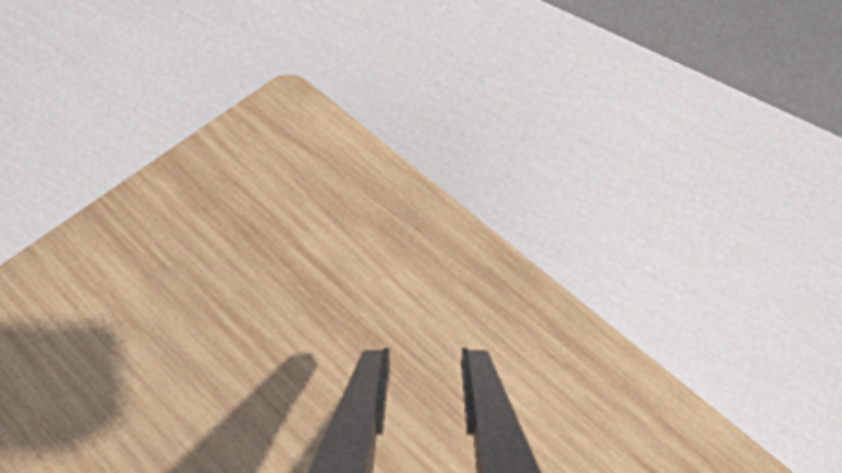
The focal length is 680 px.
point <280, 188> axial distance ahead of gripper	4.1 inches
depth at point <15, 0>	12.1 inches
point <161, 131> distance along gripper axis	4.7 inches
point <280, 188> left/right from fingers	left by 2.3 inches
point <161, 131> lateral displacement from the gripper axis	left by 4.3 inches
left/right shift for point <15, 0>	left by 7.3 inches
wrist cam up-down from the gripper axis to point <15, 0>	up by 3.2 inches
